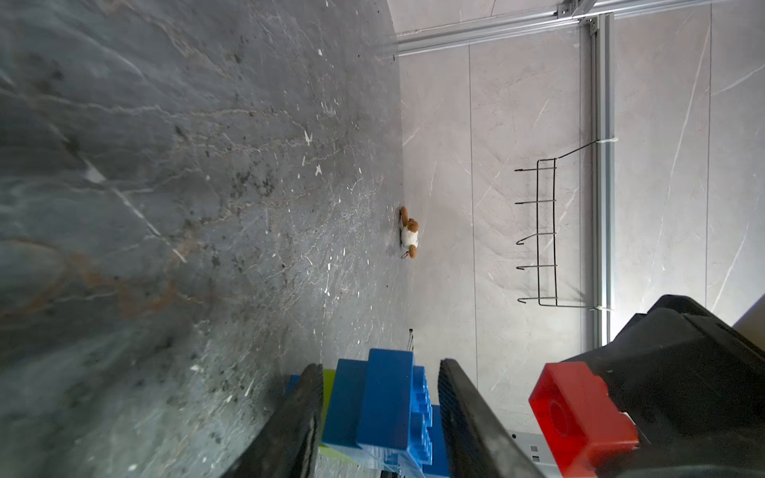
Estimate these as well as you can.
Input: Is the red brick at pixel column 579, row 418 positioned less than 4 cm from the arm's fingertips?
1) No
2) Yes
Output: 1
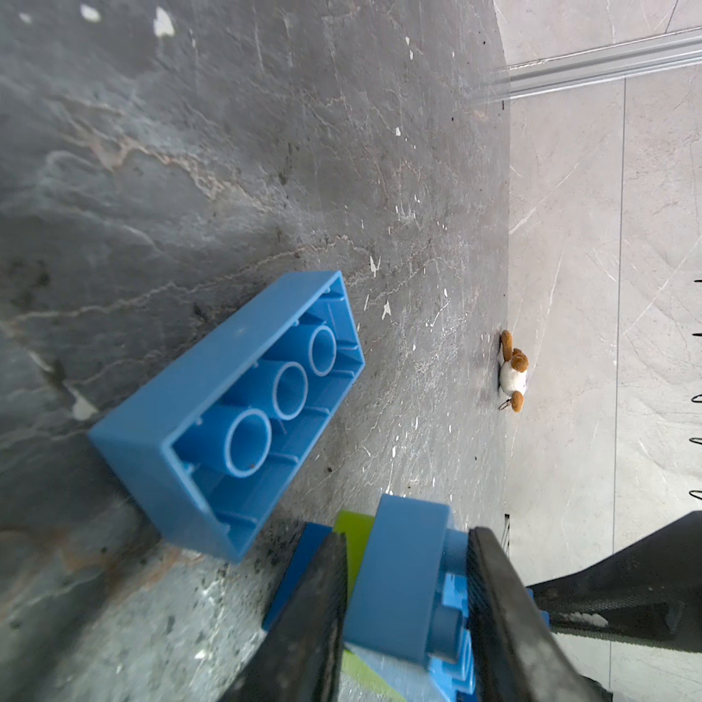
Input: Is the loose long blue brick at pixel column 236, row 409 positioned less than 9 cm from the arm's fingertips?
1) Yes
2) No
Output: 1
